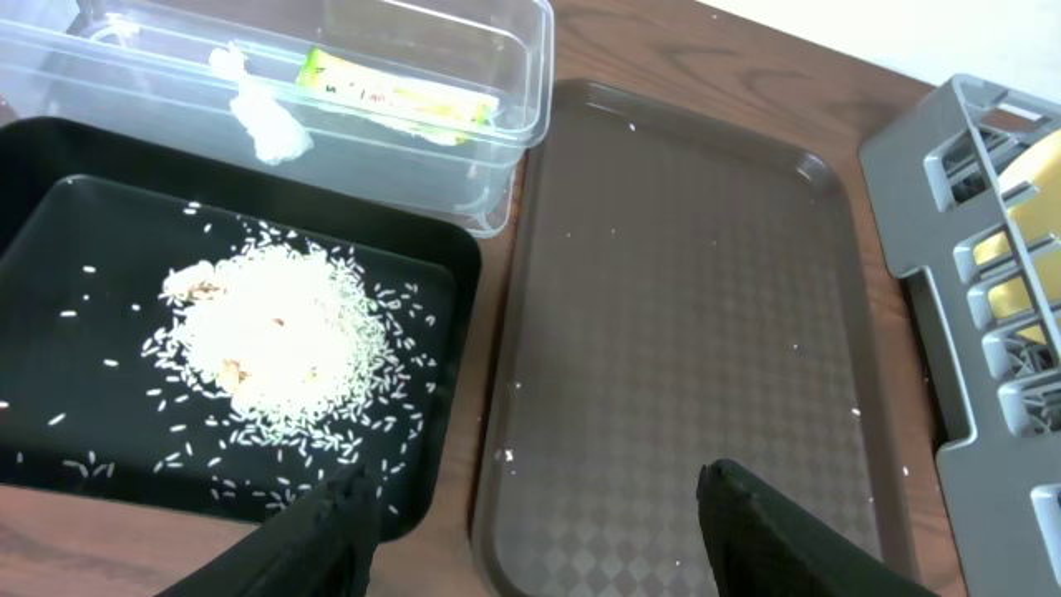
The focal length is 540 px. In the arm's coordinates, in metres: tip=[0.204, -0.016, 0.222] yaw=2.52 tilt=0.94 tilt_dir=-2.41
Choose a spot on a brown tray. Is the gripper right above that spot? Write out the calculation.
Brown tray: pixel (687, 357)
Where the gripper would land: (410, 539)
Gap right in the picture ≈ 0.185 m
Gap up in the picture ≈ 0.124 m
Picture right, in the arm's axes = (cos(yaw), sin(yaw)) = (cos(2.52), sin(2.52)) = (-0.813, 0.582)
Picture up, in the arm's axes = (-sin(yaw), cos(yaw)) = (-0.582, -0.813)
Move = gap right * picture right + gap up * picture up = 0.185 * (-0.813, 0.582) + 0.124 * (-0.582, -0.813) = (-0.223, 0.007) m
Goal = tip + move = (0.204, -0.016) + (-0.223, 0.007) = (-0.019, -0.009) m
Distance to move = sqrt((-0.223)^2 + 0.007^2) = 0.223 m
Lined up (within 0.02 m)? 0.223 >= 0.02, so no
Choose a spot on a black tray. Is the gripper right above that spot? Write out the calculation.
Black tray: pixel (101, 189)
Where the gripper would land: (410, 539)
Gap right in the picture ≈ -0.208 m
Gap up in the picture ≈ 0.194 m
Picture right, in the arm's axes = (cos(yaw), sin(yaw)) = (cos(2.52), sin(2.52)) = (-0.813, 0.582)
Picture up, in the arm's axes = (-sin(yaw), cos(yaw)) = (-0.582, -0.813)
Move = gap right * picture right + gap up * picture up = -0.208 * (-0.813, 0.582) + 0.194 * (-0.582, -0.813) = (0.056, -0.279) m
Goal = tip + move = (0.204, -0.016) + (0.056, -0.279) = (0.260, -0.295) m
Distance to move = sqrt(0.056^2 + (-0.279)^2) = 0.285 m
Lined up (within 0.02 m)? 0.285 >= 0.02, so no
